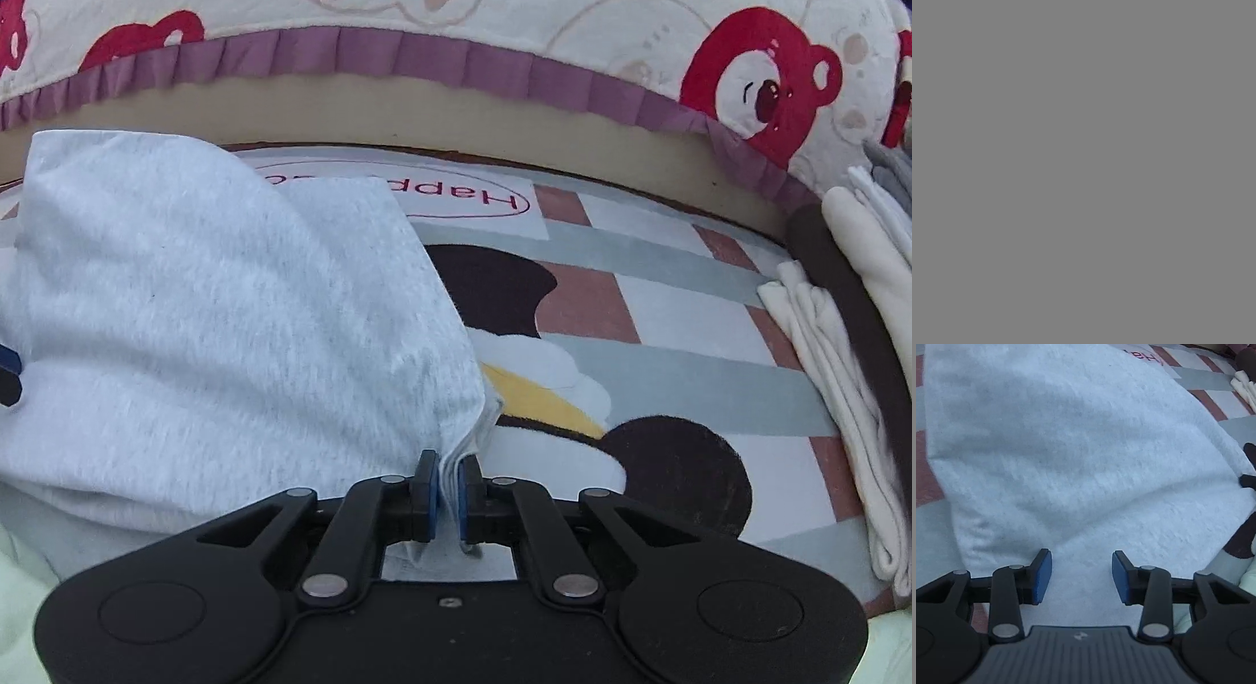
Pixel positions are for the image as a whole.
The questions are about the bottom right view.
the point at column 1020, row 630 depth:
6.4 cm
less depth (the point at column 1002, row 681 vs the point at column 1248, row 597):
The point at column 1002, row 681
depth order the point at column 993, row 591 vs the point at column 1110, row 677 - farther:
The point at column 993, row 591
